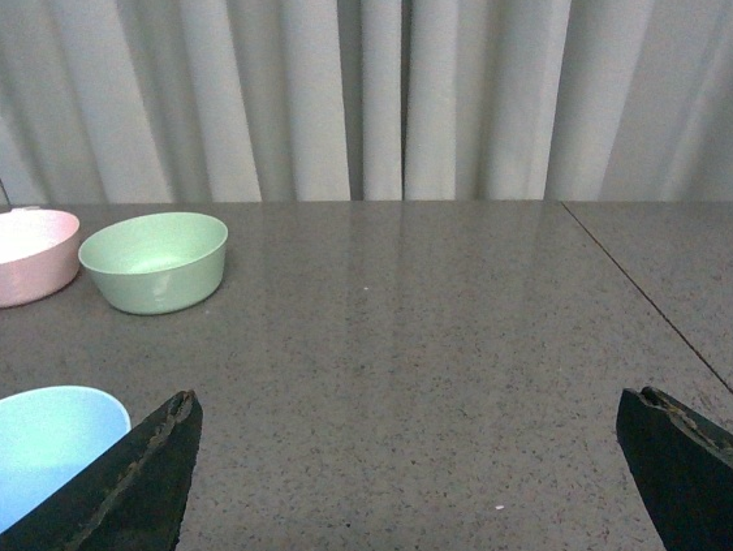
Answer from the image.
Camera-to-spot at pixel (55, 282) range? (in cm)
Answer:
43.2 cm
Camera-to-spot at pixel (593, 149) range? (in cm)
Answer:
62.2 cm
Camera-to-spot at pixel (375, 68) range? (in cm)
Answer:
56.1 cm
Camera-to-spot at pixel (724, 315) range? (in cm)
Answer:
41.4 cm
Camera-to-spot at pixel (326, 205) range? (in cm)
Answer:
61.8 cm
